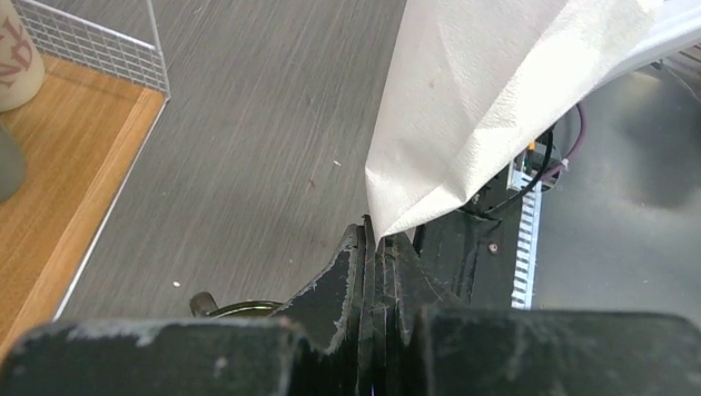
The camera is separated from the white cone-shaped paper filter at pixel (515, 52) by 11 cm.
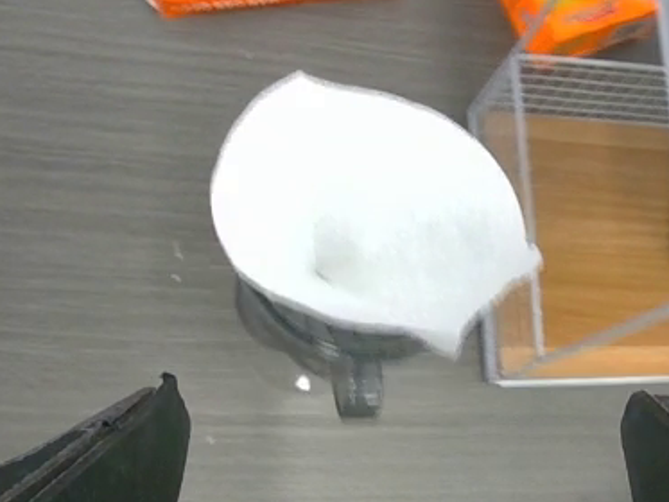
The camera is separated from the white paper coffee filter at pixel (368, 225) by 28 cm.
